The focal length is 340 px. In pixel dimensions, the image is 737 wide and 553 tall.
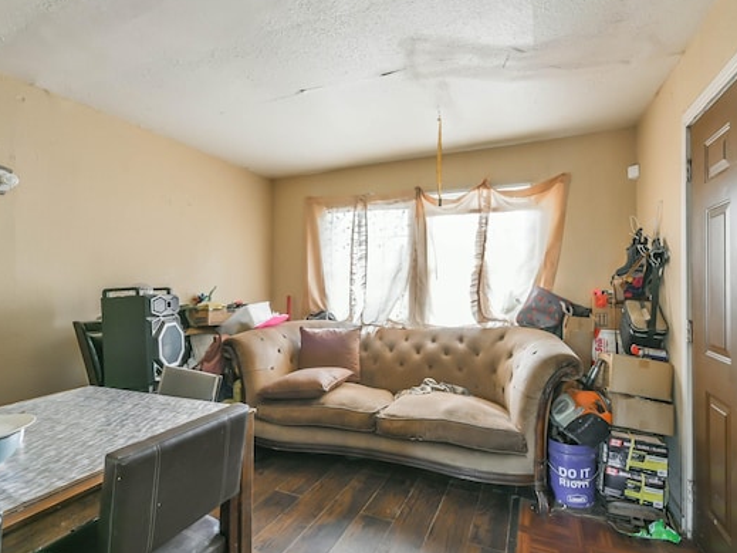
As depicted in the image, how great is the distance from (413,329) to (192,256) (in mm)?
2090

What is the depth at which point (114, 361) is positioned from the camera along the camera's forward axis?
2245mm

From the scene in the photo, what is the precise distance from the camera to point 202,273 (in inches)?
130

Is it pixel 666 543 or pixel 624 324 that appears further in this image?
pixel 624 324

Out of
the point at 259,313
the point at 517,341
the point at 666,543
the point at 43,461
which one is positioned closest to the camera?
the point at 43,461

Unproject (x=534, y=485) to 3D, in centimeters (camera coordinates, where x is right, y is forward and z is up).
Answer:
(95, 187, -119)

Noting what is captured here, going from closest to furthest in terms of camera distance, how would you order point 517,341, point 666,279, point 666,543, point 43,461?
point 43,461 → point 666,543 → point 666,279 → point 517,341

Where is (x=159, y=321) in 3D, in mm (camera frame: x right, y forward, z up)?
(-1376, 2379, -305)

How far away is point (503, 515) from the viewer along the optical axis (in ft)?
5.96

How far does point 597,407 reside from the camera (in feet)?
6.13

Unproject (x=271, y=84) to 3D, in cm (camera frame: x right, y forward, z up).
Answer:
(-58, 218, 118)

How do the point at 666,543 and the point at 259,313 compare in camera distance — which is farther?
the point at 259,313

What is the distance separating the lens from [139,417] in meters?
1.34

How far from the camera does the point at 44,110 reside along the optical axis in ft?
7.68

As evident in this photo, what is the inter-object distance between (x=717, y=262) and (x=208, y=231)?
3.60 meters

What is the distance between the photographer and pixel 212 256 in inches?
133

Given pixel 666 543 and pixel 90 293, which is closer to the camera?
pixel 666 543

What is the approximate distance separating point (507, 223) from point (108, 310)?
9.81ft

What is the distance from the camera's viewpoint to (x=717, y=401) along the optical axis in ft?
4.41

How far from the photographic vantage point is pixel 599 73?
1.93 meters

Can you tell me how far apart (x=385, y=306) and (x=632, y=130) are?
248 centimetres

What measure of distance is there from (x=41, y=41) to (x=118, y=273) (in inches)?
56.9

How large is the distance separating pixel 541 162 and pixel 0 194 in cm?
370
